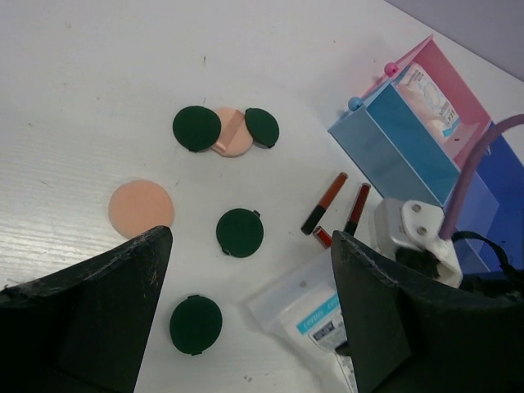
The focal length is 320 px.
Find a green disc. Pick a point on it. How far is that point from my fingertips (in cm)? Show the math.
Where the fingertips would meet: pixel (248, 235), depth ≈ 14.9 cm
Green disc: pixel (195, 325), depth ≈ 30.8 cm
Forward = object depth − fingertip depth = 30.8 − 14.9 = 15.9 cm
Right of the fingertips ≈ -5.8 cm
Down from the fingertips ≈ 10.5 cm
Total distance = √(forward² + right² + down²) = √(15.9² + (-5.8)² + 10.5²) = 19.9 cm
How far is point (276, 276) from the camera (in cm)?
36.3
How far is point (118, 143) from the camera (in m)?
0.319
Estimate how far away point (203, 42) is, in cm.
38.9
